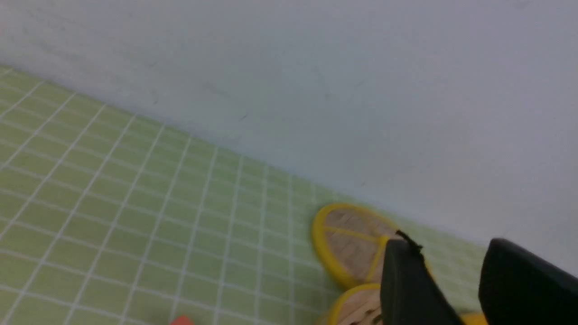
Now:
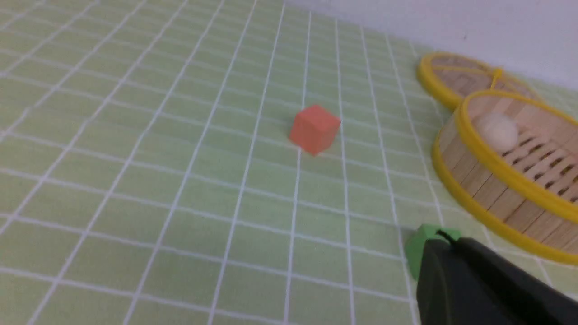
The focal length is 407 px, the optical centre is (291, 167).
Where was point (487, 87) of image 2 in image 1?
[371, 260]
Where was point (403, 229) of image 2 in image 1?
out of view
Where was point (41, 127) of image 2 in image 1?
out of view
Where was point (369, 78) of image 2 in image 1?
[260, 241]
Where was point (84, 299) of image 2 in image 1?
out of view
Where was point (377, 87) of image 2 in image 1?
[265, 255]
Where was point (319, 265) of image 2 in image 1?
out of view
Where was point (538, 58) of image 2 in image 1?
[428, 208]
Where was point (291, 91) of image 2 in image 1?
[169, 272]
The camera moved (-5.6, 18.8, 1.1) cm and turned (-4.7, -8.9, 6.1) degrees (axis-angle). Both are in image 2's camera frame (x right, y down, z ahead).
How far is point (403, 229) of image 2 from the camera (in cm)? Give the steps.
In image 1: out of view, so can't triangulate
Depth: about 37.0 cm
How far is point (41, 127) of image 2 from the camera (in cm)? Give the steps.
In image 1: out of view, so can't triangulate
Depth: about 34.0 cm
